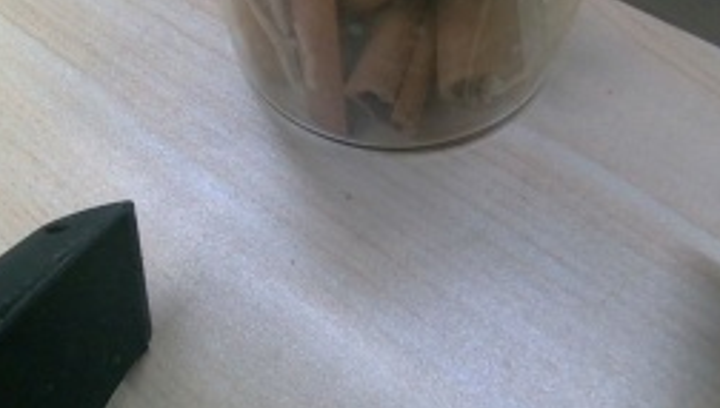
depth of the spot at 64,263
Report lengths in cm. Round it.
About 7 cm.
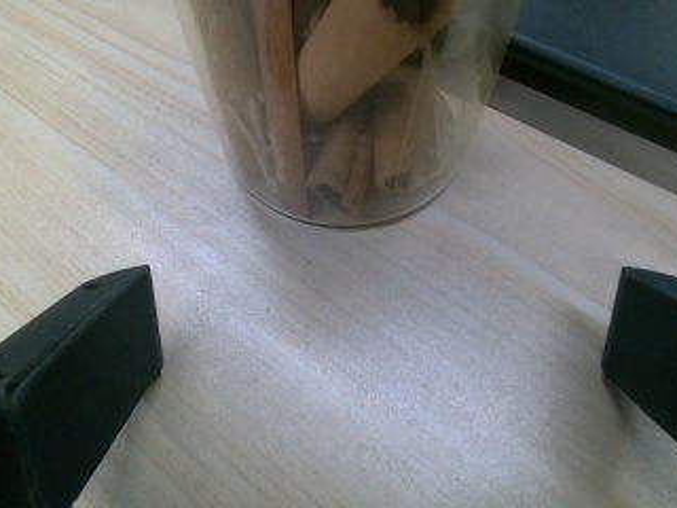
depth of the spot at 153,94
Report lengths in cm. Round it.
About 13 cm.
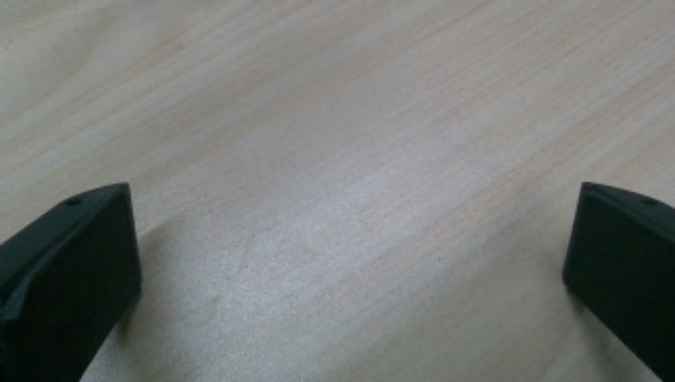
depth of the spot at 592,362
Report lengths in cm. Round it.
About 10 cm.
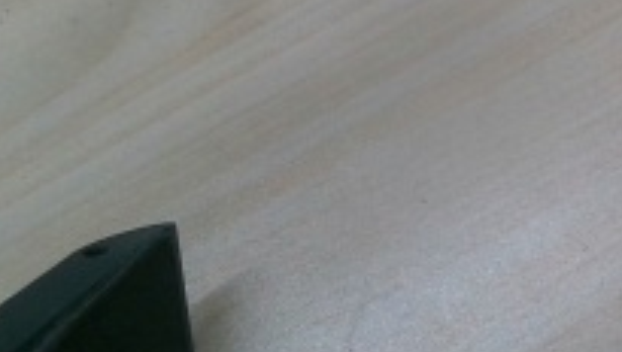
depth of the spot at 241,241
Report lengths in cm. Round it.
About 11 cm.
